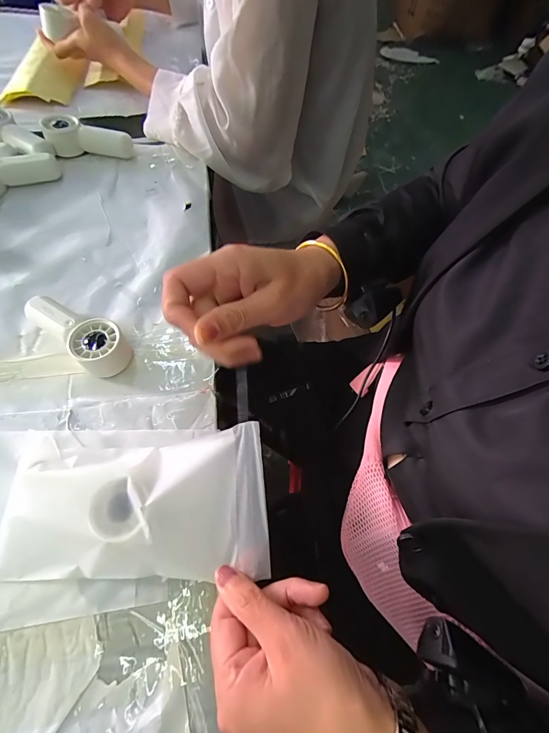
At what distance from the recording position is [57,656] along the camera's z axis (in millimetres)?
245

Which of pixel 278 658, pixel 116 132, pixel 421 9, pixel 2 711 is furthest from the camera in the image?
pixel 421 9

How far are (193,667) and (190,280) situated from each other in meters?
0.267

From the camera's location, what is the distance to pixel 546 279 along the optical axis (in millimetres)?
180

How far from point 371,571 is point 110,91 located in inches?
29.04

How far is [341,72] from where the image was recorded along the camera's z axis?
0.512 metres

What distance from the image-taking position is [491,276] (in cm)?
21.0

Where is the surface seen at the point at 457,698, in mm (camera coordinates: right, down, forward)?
(114, 207, 221)

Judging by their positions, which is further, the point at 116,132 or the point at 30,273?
the point at 116,132

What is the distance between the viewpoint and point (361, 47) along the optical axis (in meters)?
0.505

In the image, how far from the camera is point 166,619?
10.17 inches

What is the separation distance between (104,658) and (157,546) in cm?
8.3

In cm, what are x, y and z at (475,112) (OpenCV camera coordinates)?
(96.2, -121.0, 169.3)

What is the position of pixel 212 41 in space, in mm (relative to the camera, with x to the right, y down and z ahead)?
(-84, -439, 480)

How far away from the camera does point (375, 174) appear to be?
1.545 metres

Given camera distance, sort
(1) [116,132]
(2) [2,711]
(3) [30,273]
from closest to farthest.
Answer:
(2) [2,711] < (3) [30,273] < (1) [116,132]

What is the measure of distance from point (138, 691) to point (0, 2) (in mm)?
1086

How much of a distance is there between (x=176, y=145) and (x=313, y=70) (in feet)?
0.693

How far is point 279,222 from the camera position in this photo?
0.783m

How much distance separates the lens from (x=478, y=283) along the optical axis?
0.216 metres

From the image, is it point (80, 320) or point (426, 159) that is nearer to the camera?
point (80, 320)

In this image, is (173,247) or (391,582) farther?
(173,247)

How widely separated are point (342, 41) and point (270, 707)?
0.689 meters
